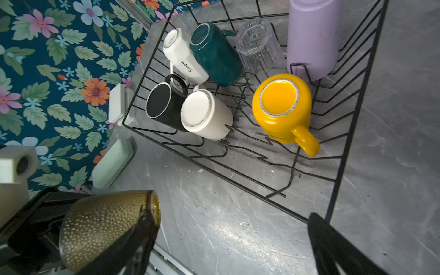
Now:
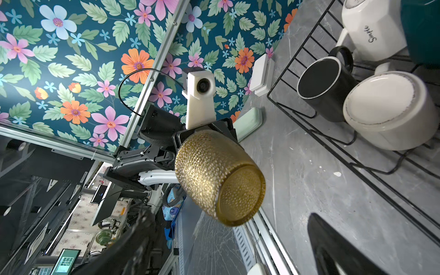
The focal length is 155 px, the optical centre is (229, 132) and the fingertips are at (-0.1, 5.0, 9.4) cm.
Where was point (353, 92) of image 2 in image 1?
[183, 106]
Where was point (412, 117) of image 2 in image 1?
[212, 115]
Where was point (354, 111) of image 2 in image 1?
[186, 119]
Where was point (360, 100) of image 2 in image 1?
[187, 111]
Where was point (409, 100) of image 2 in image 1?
[207, 106]
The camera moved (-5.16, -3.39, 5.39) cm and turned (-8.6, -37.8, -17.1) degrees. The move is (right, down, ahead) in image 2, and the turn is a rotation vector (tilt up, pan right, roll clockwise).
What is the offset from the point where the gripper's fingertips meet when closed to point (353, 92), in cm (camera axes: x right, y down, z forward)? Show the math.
In image 1: (183, 106)
Lens distortion: small
With the camera's turn undone = (183, 106) rotated by (8.6, 37.8, 17.1) degrees = (303, 82)
Shift in x = 303 - 353 = -50 px
Pixels from centre = 303 - 229 = 74 px
Depth = (focal length * move right - pixels from centre * move ahead) / shift = (155 * (-5.16) - 74 * 5.39) / (-50) = (-799.8 - 398.86) / (-50) = -1198.66 / (-50) = 24.0 cm
Right of the camera ≈ 19.1 cm
Down from the camera ≈ -6.0 cm
Offset = (right, down, depth) - fingertips = (19.1, -6.0, 24.0) - (-0.1, 5.0, 9.4) = (19.2, -11.0, 14.6) cm
Between the fingers? no
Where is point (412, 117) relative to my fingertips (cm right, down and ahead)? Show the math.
In image 1: (212, 115)
Lens distortion: small
With the camera's turn undone = (212, 115) rotated by (8.6, 37.8, 17.1) degrees = (336, 98)
Shift in x = 336 - 412 = -76 px
Pixels from centre = 336 - 229 = 107 px
Depth = (focal length * move right - pixels from centre * move ahead) / shift = (155 * (-5.16) - 107 * 5.39) / (-76) = (-799.8 - 576.73) / (-76) = -1376.53 / (-76) = 18.1 cm
Right of the camera = (x - centre x) * depth / focal length = (412 - 229) * 18.1 / 155 = 21.4 cm
Down from the camera = (y - centre y) * depth / focal length = (117 - 132) * 18.1 / 155 = -1.8 cm
Offset = (right, down, depth) - fingertips = (21.4, -1.8, 18.1) - (-0.1, 5.0, 9.4) = (21.5, -6.8, 8.7) cm
Between the fingers? no
